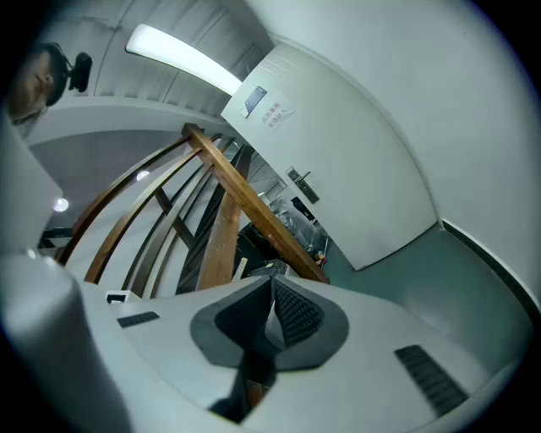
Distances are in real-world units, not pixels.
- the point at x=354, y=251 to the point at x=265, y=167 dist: 4.009 m
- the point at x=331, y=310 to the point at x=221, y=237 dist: 0.897 m
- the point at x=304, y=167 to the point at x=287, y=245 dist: 0.682 m
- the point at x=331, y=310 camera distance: 0.054 m
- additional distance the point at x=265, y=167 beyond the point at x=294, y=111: 3.554 m
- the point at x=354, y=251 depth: 1.010 m
